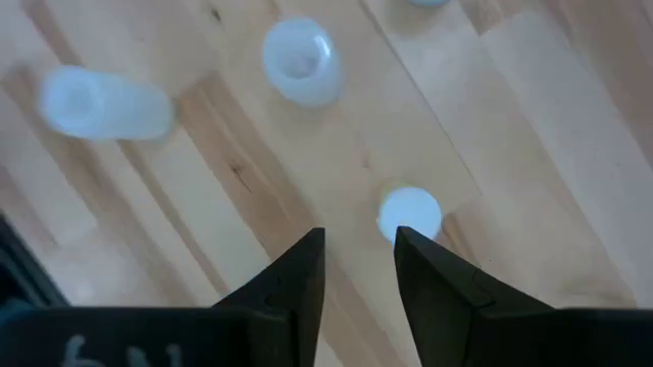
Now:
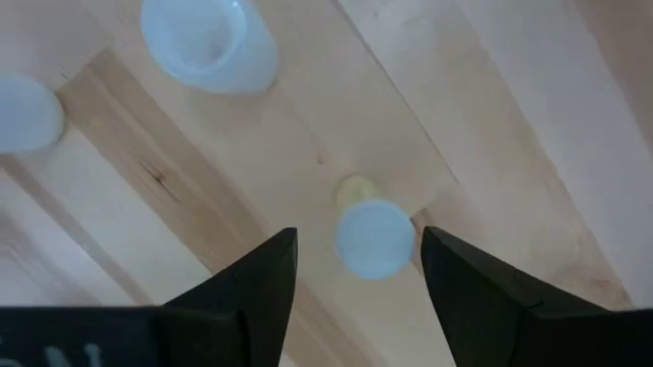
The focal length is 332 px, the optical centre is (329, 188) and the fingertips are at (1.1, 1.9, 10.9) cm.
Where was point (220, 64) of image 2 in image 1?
[309, 79]
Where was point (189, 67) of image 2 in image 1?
[286, 78]
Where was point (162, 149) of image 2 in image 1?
[242, 146]
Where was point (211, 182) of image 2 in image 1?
[277, 176]
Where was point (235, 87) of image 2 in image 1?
[311, 98]
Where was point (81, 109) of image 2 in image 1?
[187, 112]
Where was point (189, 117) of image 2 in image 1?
[266, 123]
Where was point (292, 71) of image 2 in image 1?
[350, 93]
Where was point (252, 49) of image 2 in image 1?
[330, 71]
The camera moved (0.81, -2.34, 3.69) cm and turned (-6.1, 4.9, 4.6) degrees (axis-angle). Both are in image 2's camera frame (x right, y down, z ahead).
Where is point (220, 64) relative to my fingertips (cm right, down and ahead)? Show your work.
In image 1: (309, 79)
Lens distortion: small
Corrected for the turn = (309, 79) rotated by (6.1, -4.9, -4.6) degrees = (268, 40)
Parallax in x = 268 − 220 = 48 px
Pixels from centre = 268 − 329 = -61 px
Depth = (focal length × move right − pixels from centre × move ahead) ÷ parallax = (332 × 0.81 − (-61) × 3.69) ÷ 48 = (268.92 − (-225.09)) ÷ 48 = 494.01 ÷ 48 = 10.3 cm
Right of the camera = (x − centre x) × depth ÷ focal length = (220 − 329) × 10.3 ÷ 332 = -3.4 cm
Down from the camera = (y − centre y) × depth ÷ focal length = (64 − 188) × 10.3 ÷ 332 = -3.8 cm
From the fingertips = (right, down, depth) − fingertips = (-3.4, -3.8, 10.3) − (1.1, 1.9, 10.9) = (-4.5, -5.7, -0.6) cm
Is that point where the fingertips would close? no
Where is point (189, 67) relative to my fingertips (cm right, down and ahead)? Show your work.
In image 1: (286, 78)
Lens distortion: small
Corrected for the turn = (286, 78) rotated by (6.1, -4.9, -4.6) degrees = (244, 40)
Parallax in x = 244 − 189 = 55 px
Pixels from centre = 244 − 329 = -85 px
Depth = (focal length × move right − pixels from centre × move ahead) ÷ parallax = (332 × 0.81 − (-85) × 3.69) ÷ 55 = (268.92 − (-313.65)) ÷ 55 = 582.57 ÷ 55 = 10.6 cm
Right of the camera = (x − centre x) × depth ÷ focal length = (189 − 329) × 10.6 ÷ 332 = -4.5 cm
Down from the camera = (y − centre y) × depth ÷ focal length = (67 − 188) × 10.6 ÷ 332 = -3.9 cm
From the fingertips = (right, down, depth) − fingertips = (-4.5, -3.9, 10.6) − (1.1, 1.9, 10.9) = (-5.6, -5.8, -0.3) cm
Is that point where the fingertips would close? no
